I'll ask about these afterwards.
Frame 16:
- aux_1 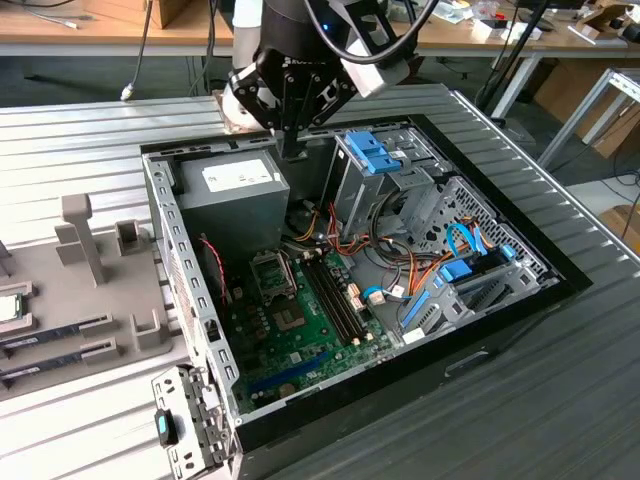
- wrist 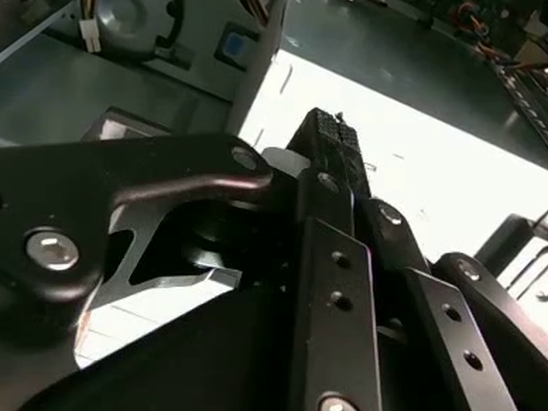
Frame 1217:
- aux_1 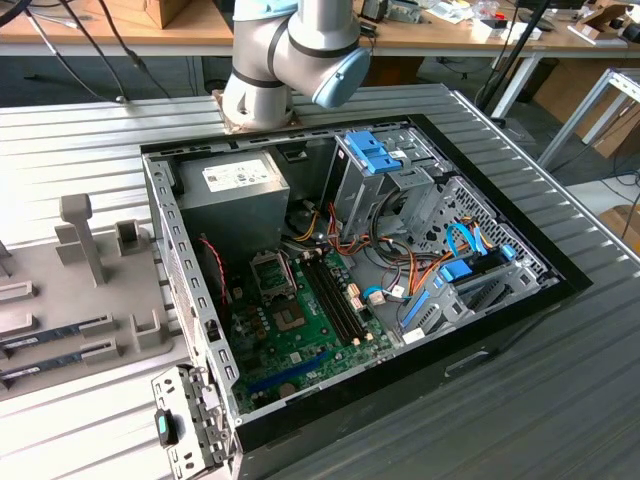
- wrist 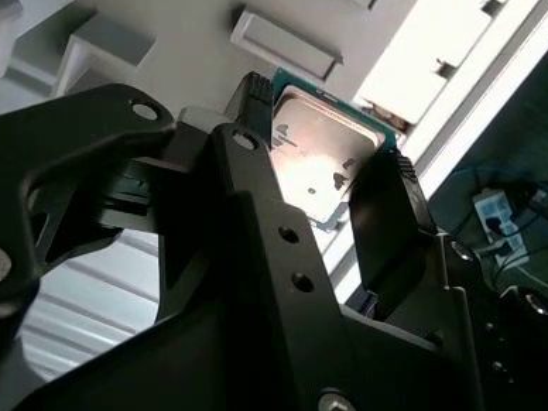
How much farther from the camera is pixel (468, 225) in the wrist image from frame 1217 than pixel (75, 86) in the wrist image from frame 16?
104.8 centimeters
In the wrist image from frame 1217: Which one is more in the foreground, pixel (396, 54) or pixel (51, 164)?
Pixel (51, 164)
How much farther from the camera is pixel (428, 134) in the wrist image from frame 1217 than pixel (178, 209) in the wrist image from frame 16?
21.7 centimeters
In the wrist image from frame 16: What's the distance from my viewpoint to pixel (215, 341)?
7.8 centimeters
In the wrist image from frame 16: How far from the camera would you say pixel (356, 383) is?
7.0 centimeters
